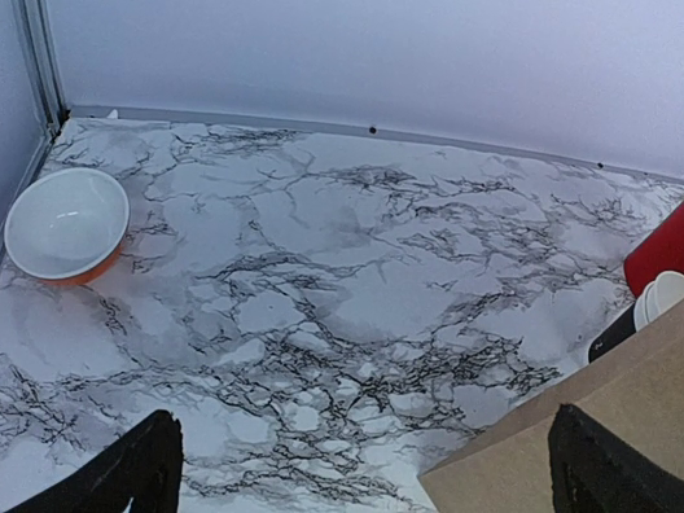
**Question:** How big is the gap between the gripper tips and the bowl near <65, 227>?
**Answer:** 0.371 meters

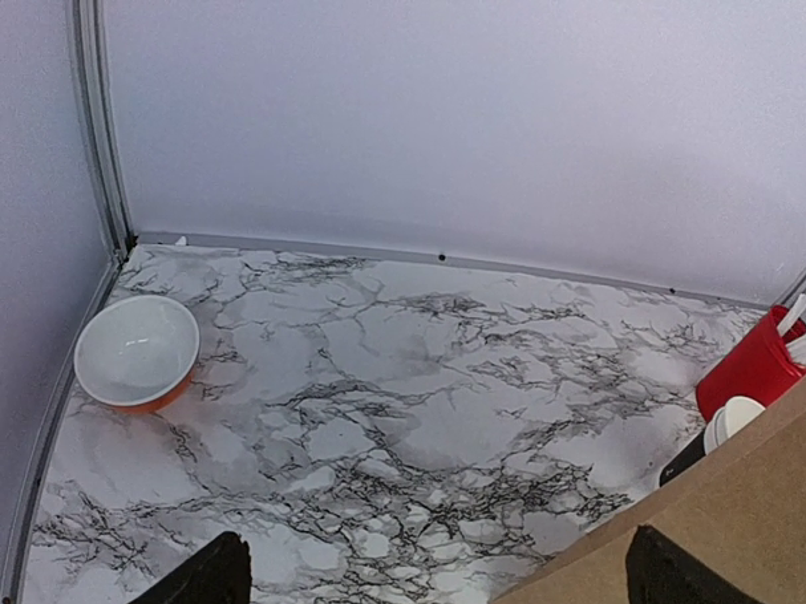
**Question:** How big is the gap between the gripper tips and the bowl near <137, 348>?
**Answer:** 0.380 meters

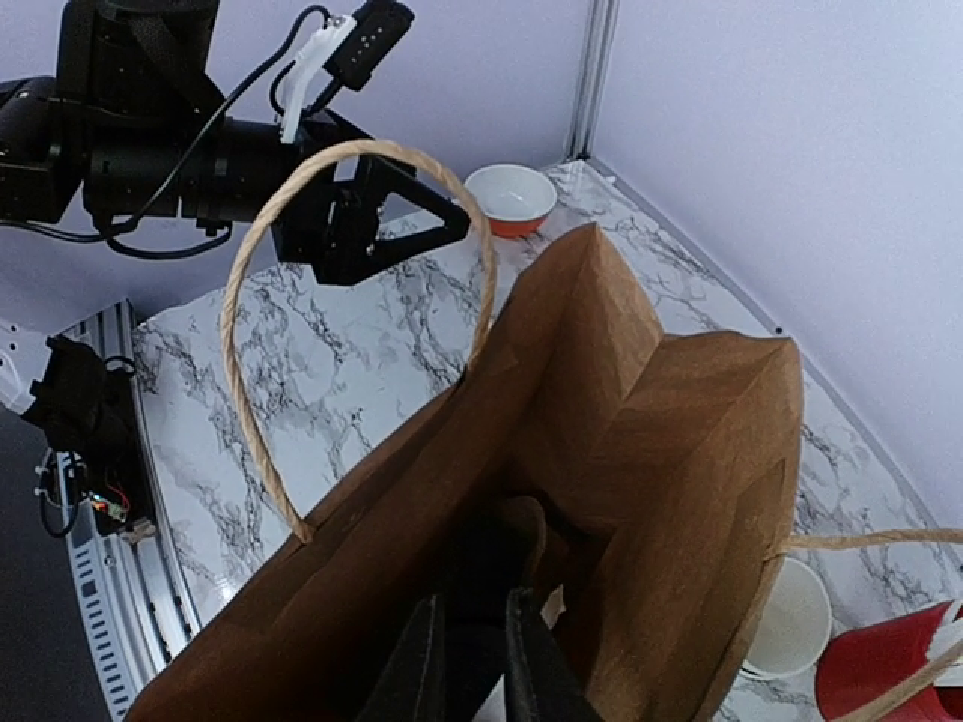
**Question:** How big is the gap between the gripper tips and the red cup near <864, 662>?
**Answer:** 0.434 meters

